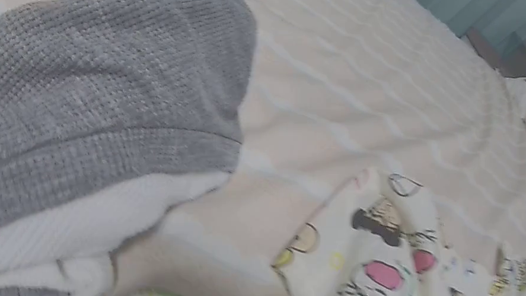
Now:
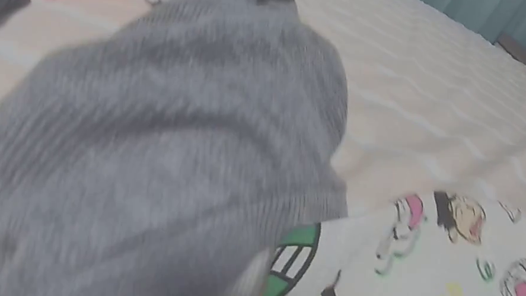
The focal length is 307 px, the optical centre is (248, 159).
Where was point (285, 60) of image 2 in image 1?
[188, 28]
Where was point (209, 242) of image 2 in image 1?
[95, 152]
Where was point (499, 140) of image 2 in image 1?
[426, 124]
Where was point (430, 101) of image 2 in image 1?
[362, 78]
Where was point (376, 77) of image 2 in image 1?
[313, 49]
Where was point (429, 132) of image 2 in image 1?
[351, 105]
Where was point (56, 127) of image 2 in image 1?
[4, 67]
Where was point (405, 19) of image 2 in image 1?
out of view
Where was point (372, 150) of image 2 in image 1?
[285, 112]
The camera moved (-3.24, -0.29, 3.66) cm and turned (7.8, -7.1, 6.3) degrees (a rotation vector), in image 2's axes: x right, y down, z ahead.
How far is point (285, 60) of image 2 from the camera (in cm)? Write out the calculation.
Same point in image 1: (188, 28)
Lens distortion: too large to triangulate
Estimated depth ~ 12.0 cm
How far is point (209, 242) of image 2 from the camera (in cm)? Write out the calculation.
Same point in image 1: (95, 152)
Lens distortion: too large to triangulate
Estimated depth ~ 7.4 cm
